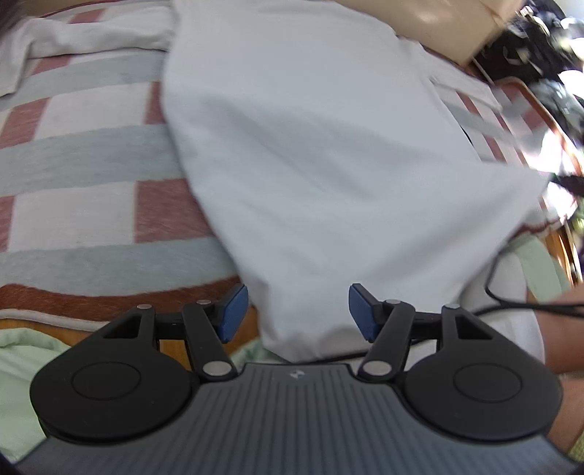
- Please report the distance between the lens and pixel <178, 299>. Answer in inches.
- 7.4 inches
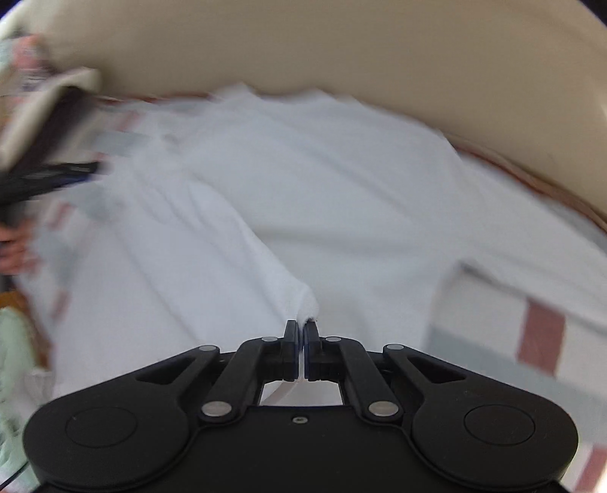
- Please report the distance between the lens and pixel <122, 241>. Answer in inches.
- 13.4 inches
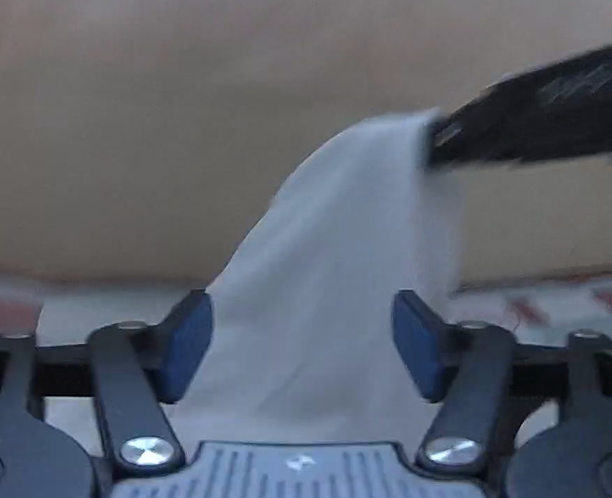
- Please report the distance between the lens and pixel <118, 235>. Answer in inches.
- 23.2 inches
